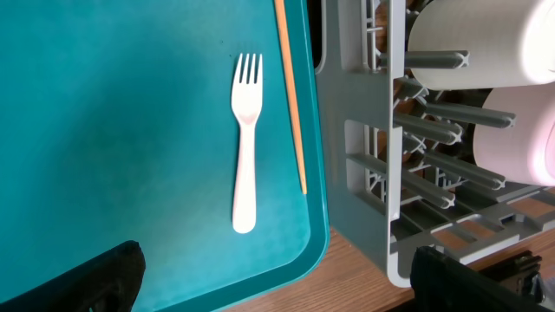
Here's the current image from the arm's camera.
The approach depth from the fingertips to the thin wooden chopstick at [301, 159] is about 6.6 inches.
The distance separating the teal plastic tray at [120, 130] from the fingertips is 7.0 inches.
Relative to my fingers, the thin wooden chopstick at [301, 159] is on my right.
